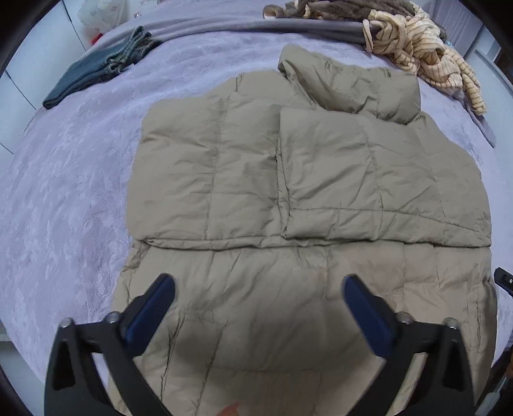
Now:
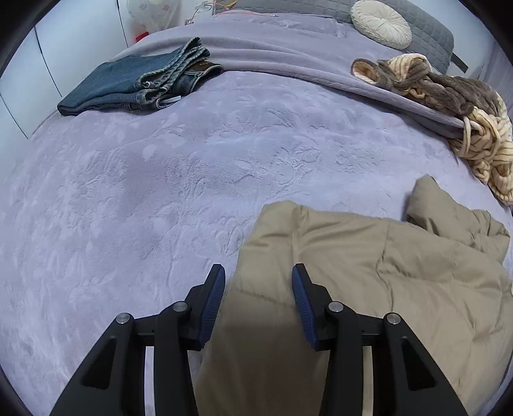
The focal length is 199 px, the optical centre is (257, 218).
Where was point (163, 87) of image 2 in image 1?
[121, 60]
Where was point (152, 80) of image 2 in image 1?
[113, 58]
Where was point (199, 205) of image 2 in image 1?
[142, 98]
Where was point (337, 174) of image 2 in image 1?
[225, 67]
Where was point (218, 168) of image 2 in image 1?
[153, 82]
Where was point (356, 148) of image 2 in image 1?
[243, 54]
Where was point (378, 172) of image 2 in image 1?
[259, 60]
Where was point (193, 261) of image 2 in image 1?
[136, 118]
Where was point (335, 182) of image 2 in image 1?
[222, 70]
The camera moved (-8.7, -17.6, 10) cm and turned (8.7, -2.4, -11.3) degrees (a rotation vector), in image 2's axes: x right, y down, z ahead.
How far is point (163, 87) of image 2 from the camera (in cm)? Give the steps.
In image 1: (121, 60)
Lens distortion: too large to triangulate
Depth ≈ 24.1 cm
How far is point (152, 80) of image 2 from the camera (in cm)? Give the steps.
In image 1: (113, 58)
Lens distortion: too large to triangulate
Depth ≈ 23.0 cm
